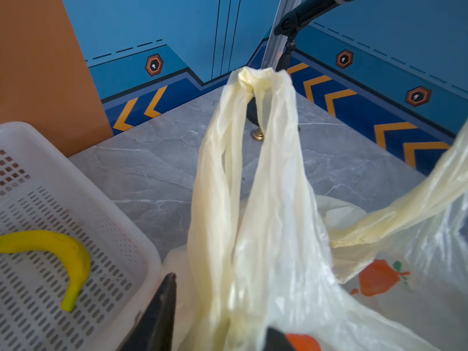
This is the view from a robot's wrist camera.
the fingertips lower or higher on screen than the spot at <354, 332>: higher
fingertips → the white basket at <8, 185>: 43.0 cm
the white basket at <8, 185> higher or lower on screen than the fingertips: higher
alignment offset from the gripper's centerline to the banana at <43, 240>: 24.3 cm left, 12.7 cm down
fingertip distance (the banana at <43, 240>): 31.5 cm
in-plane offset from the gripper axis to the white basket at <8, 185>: 34.9 cm left, 8.7 cm down
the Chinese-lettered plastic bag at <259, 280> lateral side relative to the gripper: right
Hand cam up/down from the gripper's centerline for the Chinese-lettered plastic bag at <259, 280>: up
